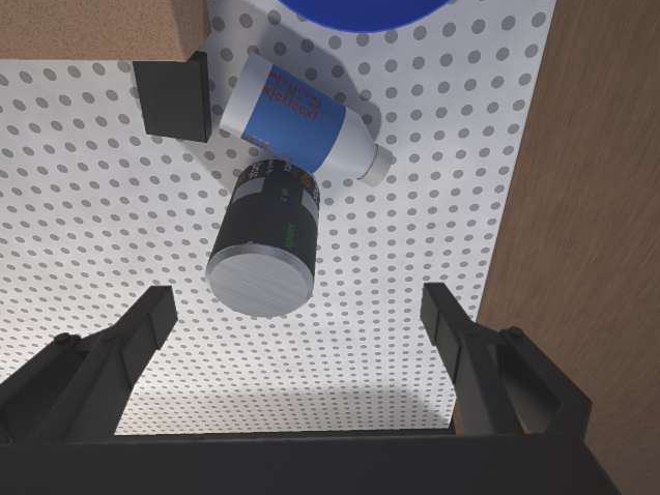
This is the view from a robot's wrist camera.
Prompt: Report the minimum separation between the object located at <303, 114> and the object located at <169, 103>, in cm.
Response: 1.5

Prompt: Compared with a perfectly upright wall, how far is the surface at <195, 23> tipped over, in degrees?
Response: 0

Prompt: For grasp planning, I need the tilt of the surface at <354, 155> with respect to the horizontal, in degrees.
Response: 38

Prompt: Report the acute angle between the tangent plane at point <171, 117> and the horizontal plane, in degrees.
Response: 0

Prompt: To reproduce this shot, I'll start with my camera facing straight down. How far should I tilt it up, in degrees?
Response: 44

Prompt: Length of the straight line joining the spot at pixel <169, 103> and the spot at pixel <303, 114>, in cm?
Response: 10.0

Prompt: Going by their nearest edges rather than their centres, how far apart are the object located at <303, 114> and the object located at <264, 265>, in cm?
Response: 1.6

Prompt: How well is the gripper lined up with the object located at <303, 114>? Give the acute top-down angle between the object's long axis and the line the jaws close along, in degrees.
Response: 30

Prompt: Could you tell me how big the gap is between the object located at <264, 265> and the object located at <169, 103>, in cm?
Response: 3.7

